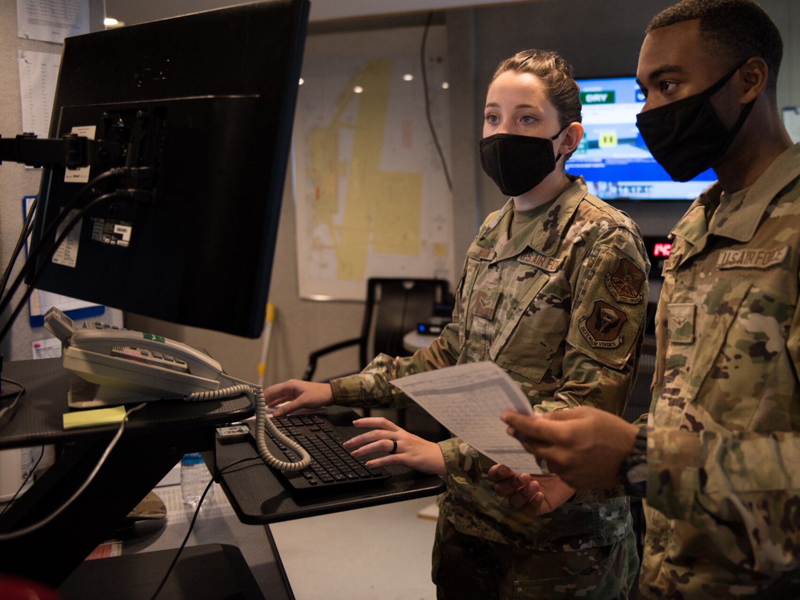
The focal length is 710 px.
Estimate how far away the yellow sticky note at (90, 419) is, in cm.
83.6
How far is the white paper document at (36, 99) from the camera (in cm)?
189.1
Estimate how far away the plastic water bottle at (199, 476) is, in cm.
165.5
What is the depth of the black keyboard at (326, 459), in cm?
104.8
